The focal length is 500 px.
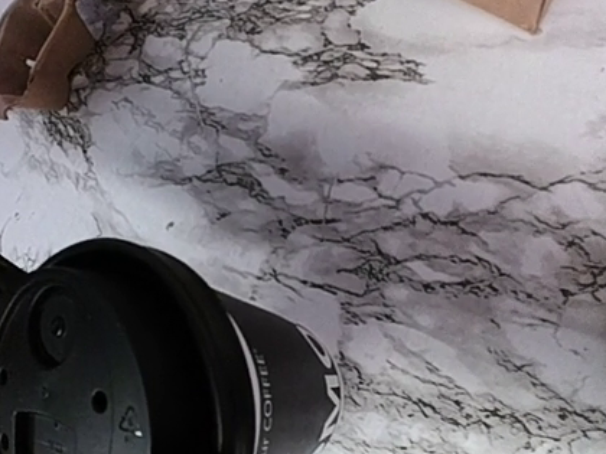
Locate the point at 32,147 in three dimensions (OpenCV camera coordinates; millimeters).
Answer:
(-195, -59, 321)

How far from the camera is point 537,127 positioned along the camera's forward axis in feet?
0.61

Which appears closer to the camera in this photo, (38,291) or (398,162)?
(38,291)

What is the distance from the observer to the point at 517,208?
0.18 m

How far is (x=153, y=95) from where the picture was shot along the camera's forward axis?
0.910 feet

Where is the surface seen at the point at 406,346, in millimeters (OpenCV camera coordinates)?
(41, 46, 188)

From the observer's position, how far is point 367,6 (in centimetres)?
23.3

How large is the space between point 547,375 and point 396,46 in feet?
0.51

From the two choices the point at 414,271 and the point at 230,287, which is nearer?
the point at 414,271

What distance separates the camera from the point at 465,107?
0.20 meters

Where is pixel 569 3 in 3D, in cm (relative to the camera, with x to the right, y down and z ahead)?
(12.4, -10.0, 19.1)

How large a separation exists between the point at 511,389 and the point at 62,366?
15.2 centimetres

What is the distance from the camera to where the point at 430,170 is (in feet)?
0.66

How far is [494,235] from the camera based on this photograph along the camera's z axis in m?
0.18

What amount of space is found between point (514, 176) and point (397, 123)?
0.06 metres

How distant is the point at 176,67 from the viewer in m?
0.28

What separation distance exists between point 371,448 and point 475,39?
0.588 ft

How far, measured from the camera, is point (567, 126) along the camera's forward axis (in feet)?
0.60

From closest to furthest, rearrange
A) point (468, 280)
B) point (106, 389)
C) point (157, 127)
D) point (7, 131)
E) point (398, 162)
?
point (106, 389), point (468, 280), point (398, 162), point (157, 127), point (7, 131)

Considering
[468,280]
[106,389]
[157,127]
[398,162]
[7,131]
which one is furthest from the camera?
[7,131]

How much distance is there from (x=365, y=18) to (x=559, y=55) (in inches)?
3.74

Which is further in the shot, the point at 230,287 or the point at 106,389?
the point at 230,287

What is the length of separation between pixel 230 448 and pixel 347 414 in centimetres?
11.1
